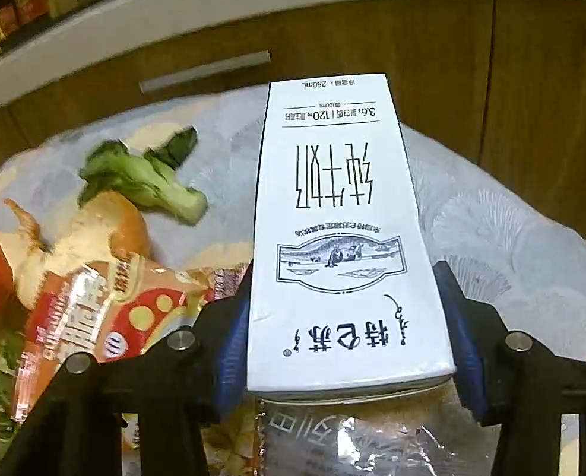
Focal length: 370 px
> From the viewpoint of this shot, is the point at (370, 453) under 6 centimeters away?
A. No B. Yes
A.
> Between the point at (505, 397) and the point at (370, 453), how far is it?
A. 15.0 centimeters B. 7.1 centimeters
B.
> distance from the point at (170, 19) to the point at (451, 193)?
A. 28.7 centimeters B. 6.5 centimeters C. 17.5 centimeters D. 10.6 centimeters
A.
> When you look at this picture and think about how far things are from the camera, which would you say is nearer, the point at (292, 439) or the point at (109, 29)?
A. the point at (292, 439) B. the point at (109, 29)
A.
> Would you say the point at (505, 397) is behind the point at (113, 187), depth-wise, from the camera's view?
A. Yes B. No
B.
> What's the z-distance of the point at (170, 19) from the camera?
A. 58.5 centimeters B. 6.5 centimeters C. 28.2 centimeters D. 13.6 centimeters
C.
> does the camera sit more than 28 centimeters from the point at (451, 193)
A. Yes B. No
B.
